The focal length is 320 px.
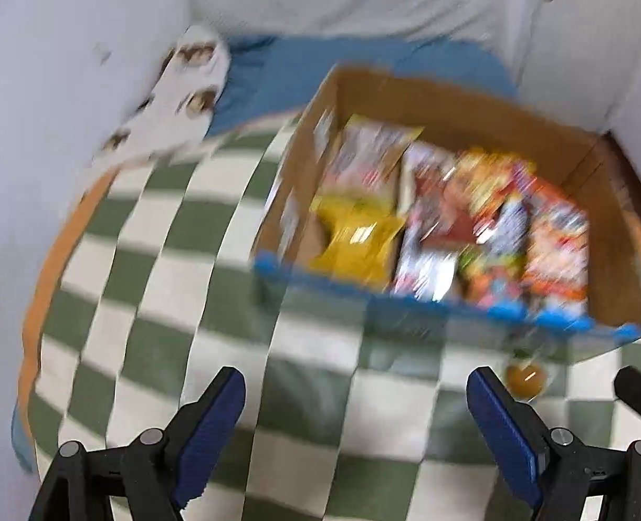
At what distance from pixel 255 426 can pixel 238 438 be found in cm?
2.2

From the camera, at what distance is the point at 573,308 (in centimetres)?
25.8

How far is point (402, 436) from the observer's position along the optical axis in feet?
0.872

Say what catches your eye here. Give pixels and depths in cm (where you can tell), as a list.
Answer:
- bear-print pillow (179, 93): 113.3 cm
- cardboard box (610, 240): 23.5 cm
- clear-wrapped orange round snack (524, 377)

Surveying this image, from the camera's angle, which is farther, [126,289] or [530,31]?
[530,31]

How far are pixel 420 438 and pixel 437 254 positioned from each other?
0.607ft

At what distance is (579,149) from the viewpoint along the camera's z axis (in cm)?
29.9

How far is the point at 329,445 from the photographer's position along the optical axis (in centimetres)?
26.7

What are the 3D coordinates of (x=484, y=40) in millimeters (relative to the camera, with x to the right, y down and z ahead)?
(803, -1141, 1200)

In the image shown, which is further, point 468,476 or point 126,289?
point 126,289

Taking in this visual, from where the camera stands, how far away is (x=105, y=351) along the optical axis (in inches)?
11.99

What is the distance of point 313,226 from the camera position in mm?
347

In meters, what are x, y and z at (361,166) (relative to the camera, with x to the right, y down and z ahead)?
(0.044, -0.104, 0.344)

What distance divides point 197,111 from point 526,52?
1.732 metres

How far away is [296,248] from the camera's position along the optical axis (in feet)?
1.091

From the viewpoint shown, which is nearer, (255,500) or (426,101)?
(255,500)

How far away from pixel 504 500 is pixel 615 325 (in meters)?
0.206

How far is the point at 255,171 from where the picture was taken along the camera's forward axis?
0.399m
